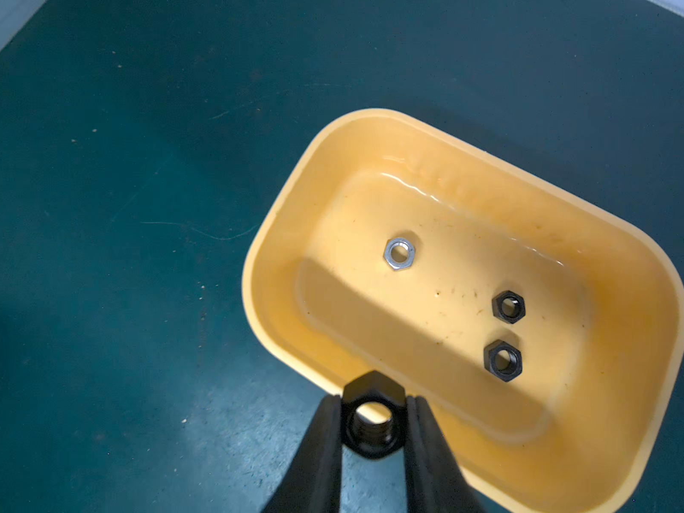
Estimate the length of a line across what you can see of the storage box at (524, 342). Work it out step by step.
Physical size ~ 25.1 cm
Endpoints: (271, 207), (662, 416)
Size in pixels = sqrt((662 - 271)**2 + (416 - 207)**2) = 443 px
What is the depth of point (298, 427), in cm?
22.3
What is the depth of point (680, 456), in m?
0.207
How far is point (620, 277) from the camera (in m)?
0.197
